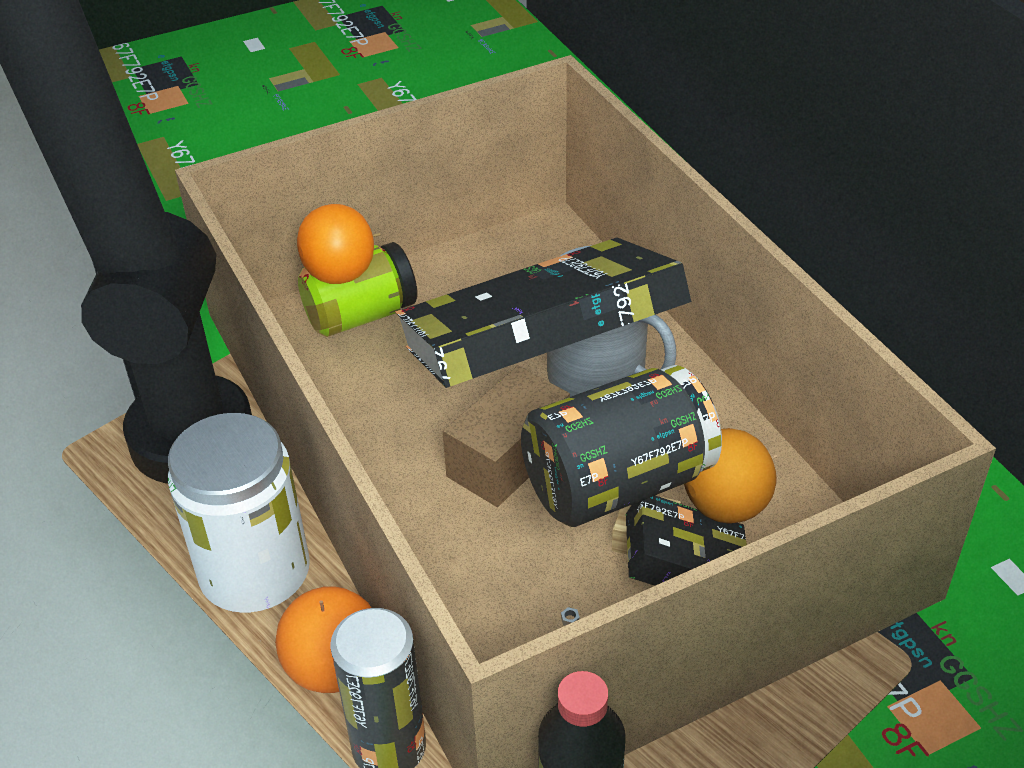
- Could you check which is nearer to the camera, the can at (379, 689) or the point at (699, 344)? Tell me briefly.
- the can at (379, 689)
- Tell me if the box at (496, 436) is nearer to the camera than 0.81 metres. (Y/N)
- N
- From where this photo was taken, how far away is the jar at (620, 443) in m? Tell me briefly.
- It's about 0.91 metres away.
- Any idea how far the point at (356, 337) is from the jar at (620, 443) in m? Tell me briefly.
- They're about 0.42 metres apart.
- nearer the camera? the point at (951, 395) or the point at (177, 539)
Tell me briefly.
- The point at (177, 539) is the nearer one.
- What distance separates the point at (583, 235) from the camera in m? Tell me briefly.
- Looks like 1.36 metres.
- What's the depth of the point at (659, 660) in this frame in m? Tell me briefly.
- Estimated at 0.87 metres.
- Guess how far the point at (286, 304) is from the lens. Report lengths in m. Tell me briefly.
- The point at (286, 304) sits about 1.29 metres away.
